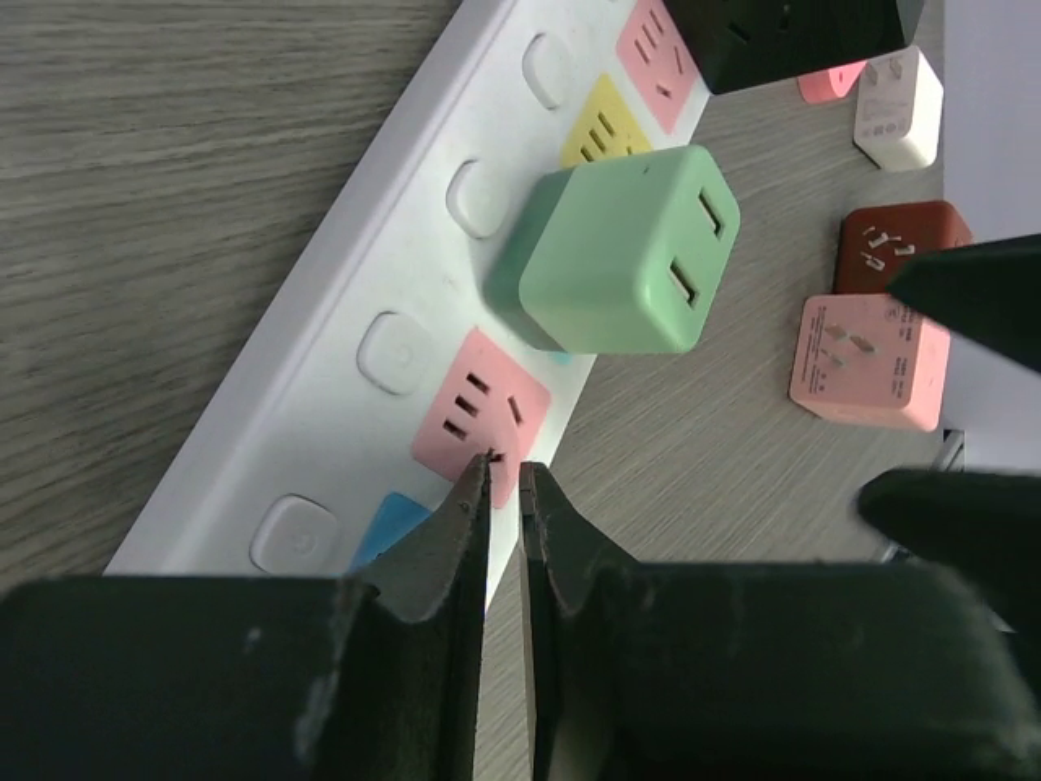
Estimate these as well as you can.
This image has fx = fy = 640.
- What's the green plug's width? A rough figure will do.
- My estimate is 5 centimetres.
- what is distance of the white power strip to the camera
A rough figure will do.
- Its depth is about 12 centimetres.
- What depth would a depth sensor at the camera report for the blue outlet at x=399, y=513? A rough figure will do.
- Close to 14 centimetres.
